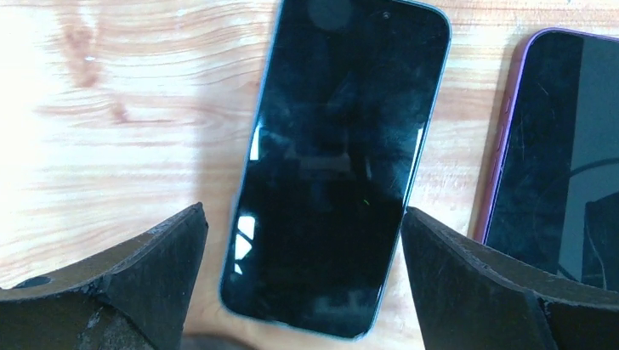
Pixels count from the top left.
[INFO] the blue-edged phone near (335, 152) z-depth: 15 centimetres
[INFO] the spot at pixel (480, 349) depth from viewpoint: 9 centimetres
[INFO] the spot at pixel (561, 161) depth value: 16 centimetres
[INFO] camera-to-spot at pixel (406, 135) distance: 15 centimetres
[INFO] the spot at pixel (406, 135) ↔ the blue-edged phone near (335, 152) distance: 3 centimetres
[INFO] distance from camera to the spot at pixel (334, 313): 16 centimetres
[INFO] Euclidean distance the spot at pixel (480, 349) to the spot at pixel (561, 161): 11 centimetres
[INFO] the spot at pixel (205, 101) depth value: 16 centimetres
